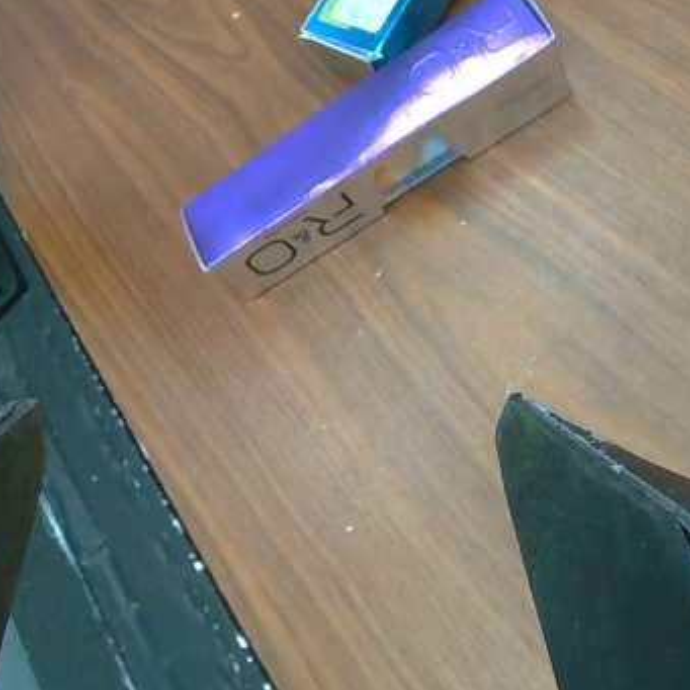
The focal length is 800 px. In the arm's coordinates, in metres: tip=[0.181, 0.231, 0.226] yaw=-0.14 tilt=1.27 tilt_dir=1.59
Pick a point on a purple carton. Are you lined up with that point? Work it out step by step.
Purple carton: at (373, 146)
Going straight down, the gripper lands at: (513, 524)
Error right in the picture: about -0.035 m
Error up in the picture: about 0.160 m
Picture right, in the arm's axes = (cos(yaw), sin(yaw)) = (cos(-0.14), sin(-0.14)) = (0.990, -0.140)
Picture up, in the arm's axes = (-sin(yaw), cos(yaw)) = (0.140, 0.990)
Move = error right * picture right + error up * picture up = -0.035 * (0.990, -0.140) + 0.160 * (0.140, 0.990) = (-0.012, 0.163) m
New position = tip + move = (0.181, 0.231) + (-0.012, 0.163) = (0.169, 0.394) m
Length of the move = sqrt((-0.012)^2 + 0.163^2) = 0.163 m
Lined up (within 0.02 m)? 0.163 >= 0.02, so no
